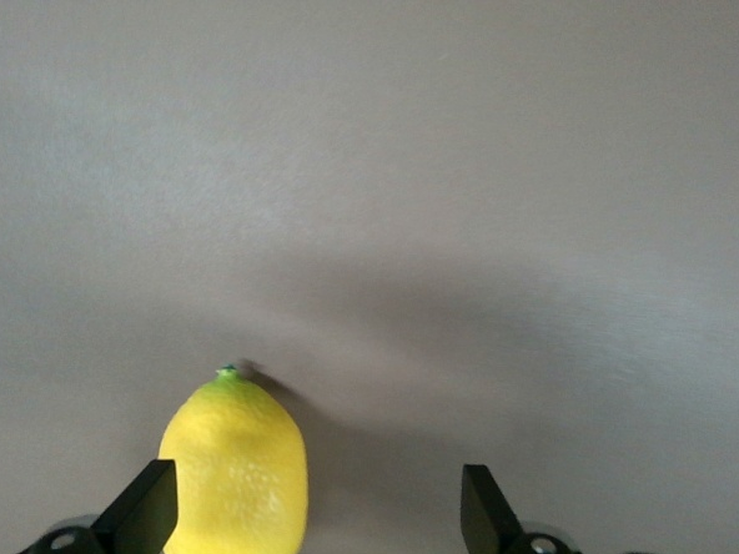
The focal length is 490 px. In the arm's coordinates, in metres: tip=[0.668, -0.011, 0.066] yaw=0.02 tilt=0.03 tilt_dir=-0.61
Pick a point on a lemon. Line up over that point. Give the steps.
Lemon: pixel (231, 439)
Going straight down, the gripper lands at: (326, 420)
Error right in the image ~ -0.034 m
Error up in the image ~ 0.011 m (measured parallel to the ground, though from here the point appears below the landing spot)
Image right, in the arm's axes = (cos(yaw), sin(yaw)) = (cos(0.02), sin(0.02)) = (1.000, 0.020)
Image up, in the arm's axes = (-sin(yaw), cos(yaw)) = (-0.020, 1.000)
Move = error right * image right + error up * image up = -0.034 * (1.000, 0.020) + 0.011 * (-0.020, 1.000) = (-0.034, 0.010) m
New position = tip + move = (0.668, -0.011) + (-0.034, 0.010) = (0.634, -0.001) m
Length of the move = sqrt((-0.034)**2 + 0.010**2) = 0.035 m
Already lined up (within 0.02 m)? 0.035 >= 0.02, so no
